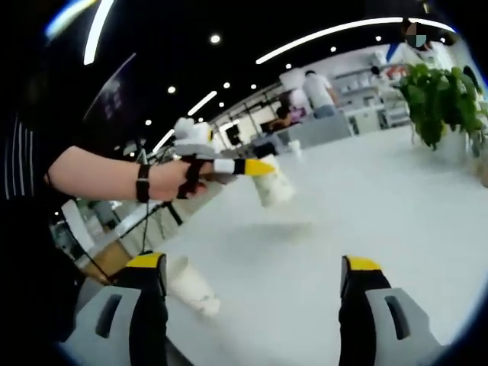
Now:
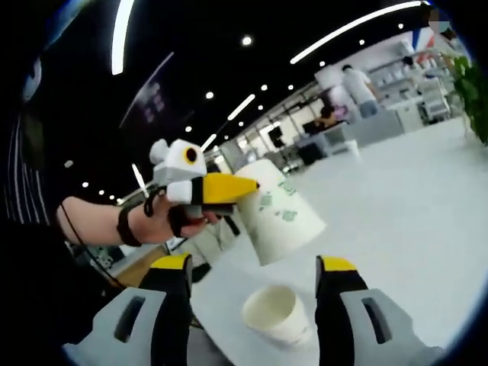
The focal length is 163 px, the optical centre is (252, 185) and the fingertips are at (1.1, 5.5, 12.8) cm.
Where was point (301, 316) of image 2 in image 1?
[197, 282]
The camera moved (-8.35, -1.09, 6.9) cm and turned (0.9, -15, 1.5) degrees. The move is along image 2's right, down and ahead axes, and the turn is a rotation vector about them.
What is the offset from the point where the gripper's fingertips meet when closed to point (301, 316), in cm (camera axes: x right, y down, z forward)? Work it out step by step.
In image 1: (197, 282)
Lens distortion: too large to triangulate
Depth by eye ≈ 14.7 cm
Right of the camera ≈ 6.1 cm
Down from the camera ≈ 16.4 cm
Offset = (right, down, depth) − fingertips = (6.1, 16.4, 14.7) − (1.1, 5.5, 12.8) = (5.0, 10.9, 1.9) cm
Between the fingers? no
